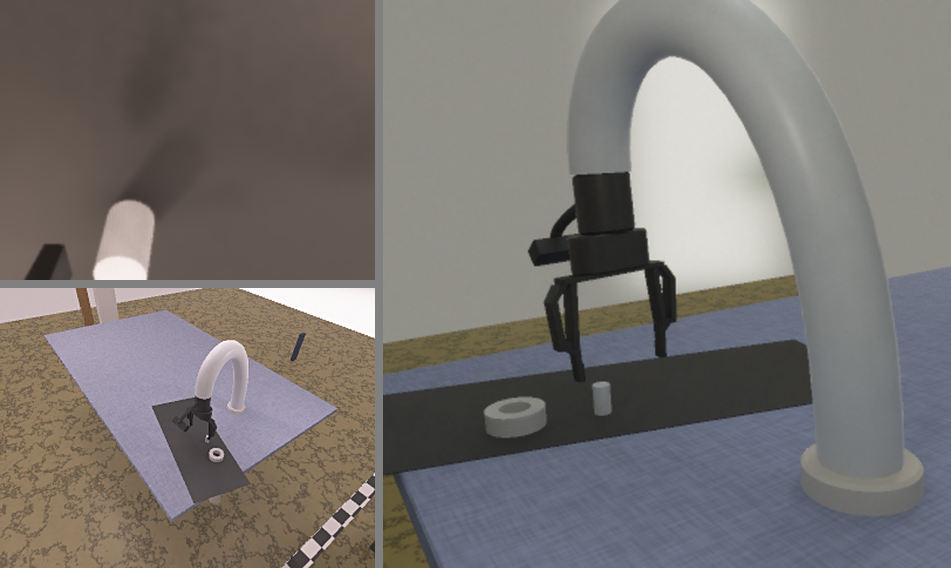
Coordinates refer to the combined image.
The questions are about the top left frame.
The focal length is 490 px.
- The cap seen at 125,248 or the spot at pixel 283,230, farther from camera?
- The spot at pixel 283,230.
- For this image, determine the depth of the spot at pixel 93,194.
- Approximately 18.7 cm.
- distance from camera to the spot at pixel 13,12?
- Approximately 15.4 cm.
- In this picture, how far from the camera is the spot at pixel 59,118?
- Approximately 17.1 cm.
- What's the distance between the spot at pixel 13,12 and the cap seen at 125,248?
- Approximately 8.0 cm.
